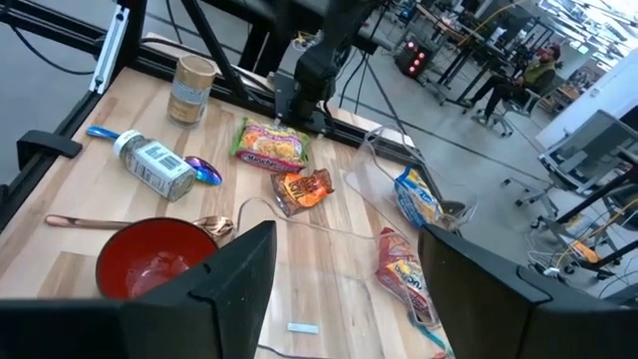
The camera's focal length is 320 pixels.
**Question:** Which side of the fingers is the white cap on, and how far over? Reply in plain English.
**Answer:** I'd say 26.8 centimetres left.

**Question:** distance from fingertips to the jar at (152, 161)? Reply in plain English.
**Answer:** roughly 39.7 centimetres

**Question:** Forward gap along the gripper's pointing direction between gripper tips and the white cap? Reply in plain English.
**Answer:** Around 34.0 centimetres to go.

